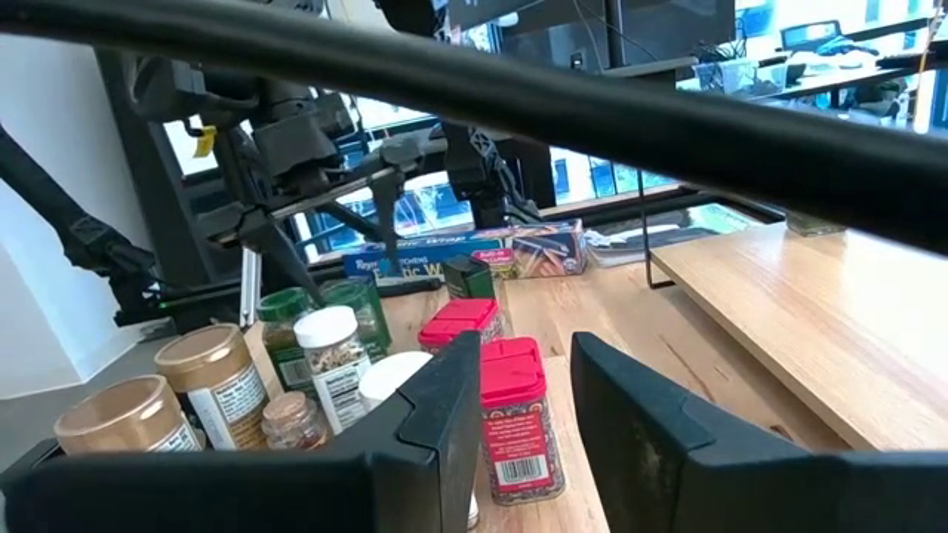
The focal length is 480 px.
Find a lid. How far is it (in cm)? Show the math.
Position in the image: (328, 326)
Edge pixels: (297, 336), (355, 317)
Size in the image = √((355 − 297)² + (336 − 317)²) = 61 px
Physical size ≈ 4.2 cm
Depth = focal length × physical size ÷ size in the image = 480 × 4.2 ÷ 61 = 33.0 cm
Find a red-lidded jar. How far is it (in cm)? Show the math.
Position in the image: (522, 453)
Edge pixels: (500, 341), (531, 501)
Size in the image = √((531 − 500)² + (501 − 341)²) = 163 px
Physical size ≈ 9.9 cm
Depth = focal length × physical size ÷ size in the image = 480 × 9.9 ÷ 163 = 29.2 cm
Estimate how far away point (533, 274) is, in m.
0.623
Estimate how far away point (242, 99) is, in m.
0.348
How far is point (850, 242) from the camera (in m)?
0.443
